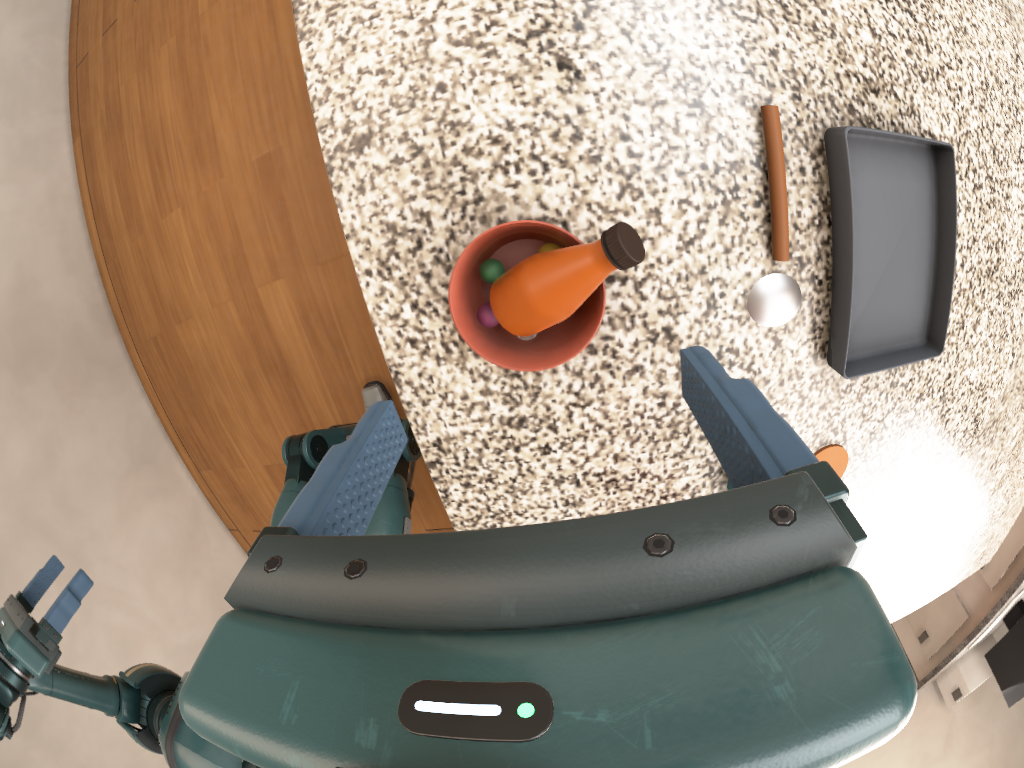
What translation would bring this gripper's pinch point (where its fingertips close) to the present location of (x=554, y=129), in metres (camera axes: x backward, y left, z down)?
(-0.120, -0.024, -0.202)

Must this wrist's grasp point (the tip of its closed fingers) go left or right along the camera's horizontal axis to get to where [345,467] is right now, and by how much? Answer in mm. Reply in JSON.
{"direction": "left", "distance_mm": 61}

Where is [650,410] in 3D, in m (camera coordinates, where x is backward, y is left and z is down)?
(-0.378, -0.134, 0.026)

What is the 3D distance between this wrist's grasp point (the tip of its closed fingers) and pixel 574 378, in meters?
0.221

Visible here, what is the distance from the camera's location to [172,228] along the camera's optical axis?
1.150 m

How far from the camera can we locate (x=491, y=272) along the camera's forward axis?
0.303 metres

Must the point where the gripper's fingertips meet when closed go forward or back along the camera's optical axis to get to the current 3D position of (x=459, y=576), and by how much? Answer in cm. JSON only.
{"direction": "back", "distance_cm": 9.4}

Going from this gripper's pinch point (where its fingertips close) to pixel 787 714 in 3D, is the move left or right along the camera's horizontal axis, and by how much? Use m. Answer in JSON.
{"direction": "right", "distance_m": 0.020}

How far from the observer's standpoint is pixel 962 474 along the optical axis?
0.396m

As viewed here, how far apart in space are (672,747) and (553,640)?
21mm

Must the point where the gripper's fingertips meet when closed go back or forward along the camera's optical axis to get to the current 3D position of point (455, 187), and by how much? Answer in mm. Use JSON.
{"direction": "forward", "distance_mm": 146}

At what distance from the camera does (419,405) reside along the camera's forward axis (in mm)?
392

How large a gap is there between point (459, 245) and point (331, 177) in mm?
131

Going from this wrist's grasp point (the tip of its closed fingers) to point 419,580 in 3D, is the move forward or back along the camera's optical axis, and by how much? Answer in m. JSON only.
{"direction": "back", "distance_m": 0.094}

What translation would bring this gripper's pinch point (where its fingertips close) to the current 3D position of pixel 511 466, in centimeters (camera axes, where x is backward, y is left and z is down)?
(-26.6, 0.9, 8.1)

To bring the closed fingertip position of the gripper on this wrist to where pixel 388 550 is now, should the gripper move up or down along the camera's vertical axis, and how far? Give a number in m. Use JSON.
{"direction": "down", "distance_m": 0.024}

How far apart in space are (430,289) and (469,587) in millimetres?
311

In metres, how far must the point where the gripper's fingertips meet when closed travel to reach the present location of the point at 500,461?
0.275

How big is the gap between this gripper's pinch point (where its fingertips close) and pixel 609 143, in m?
0.238

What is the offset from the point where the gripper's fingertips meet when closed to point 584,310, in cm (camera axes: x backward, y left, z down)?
(-16.2, -4.8, -6.3)
